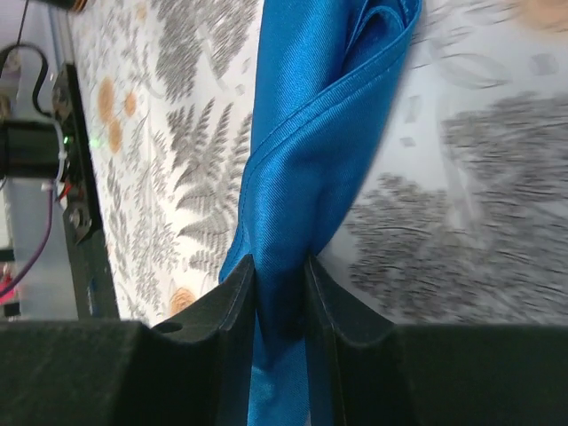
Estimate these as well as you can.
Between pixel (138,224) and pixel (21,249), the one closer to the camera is pixel (138,224).
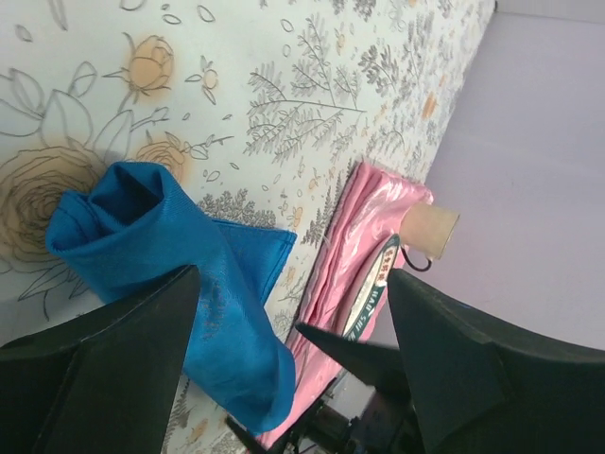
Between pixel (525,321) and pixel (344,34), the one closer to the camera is pixel (344,34).
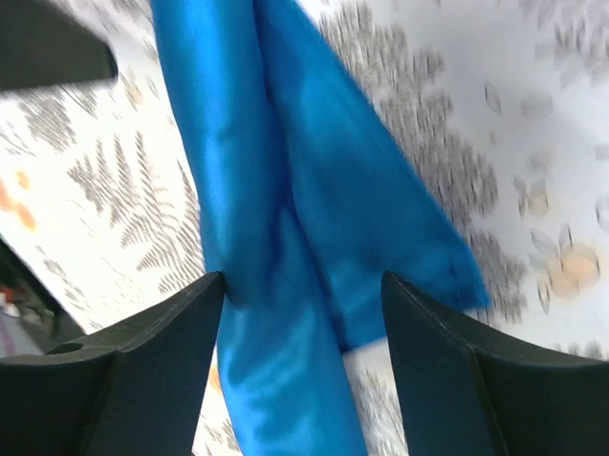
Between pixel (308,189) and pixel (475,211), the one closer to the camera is pixel (475,211).
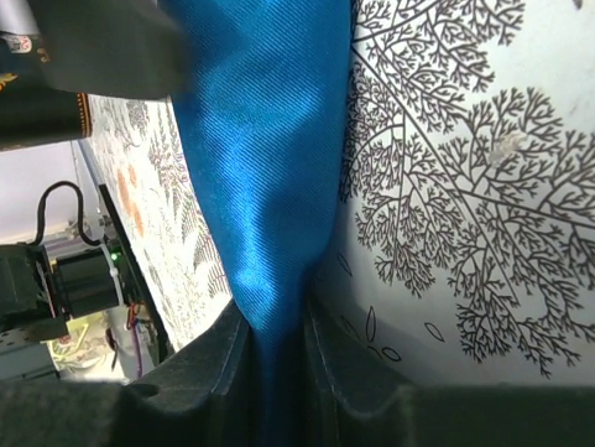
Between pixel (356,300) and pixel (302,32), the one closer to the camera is pixel (302,32).
